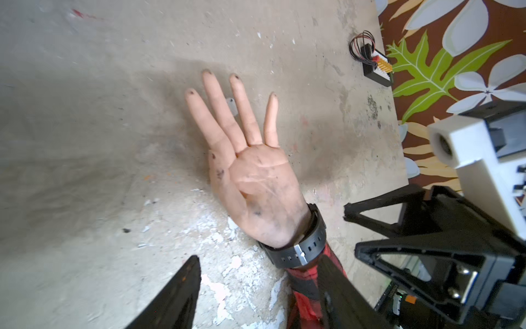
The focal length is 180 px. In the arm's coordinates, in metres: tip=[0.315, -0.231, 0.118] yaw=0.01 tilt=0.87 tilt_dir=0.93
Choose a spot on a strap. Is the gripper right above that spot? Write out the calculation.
Strap: at (296, 252)
Going straight down, the gripper lands at: (197, 234)
Offset right in the image ≈ 0.076 m
Offset up in the image ≈ -0.016 m
Image right, in the arm's axes = (cos(yaw), sin(yaw)) = (cos(0.01), sin(0.01)) = (1.000, 0.010)
Image up, in the arm's axes = (-sin(yaw), cos(yaw)) = (-0.010, 1.000)
Move = offset right × image right + offset up × image up = 0.076 × (1.000, 0.010) + (-0.016) × (-0.010, 1.000) = (0.076, -0.015) m
New position = tip + move = (0.315, -0.231) + (0.076, -0.015) = (0.391, -0.246) m
Length of the move = √(0.076² + (-0.015)²) = 0.077 m
Lined up (within 0.02 m)? 0.077 ≥ 0.02, so no
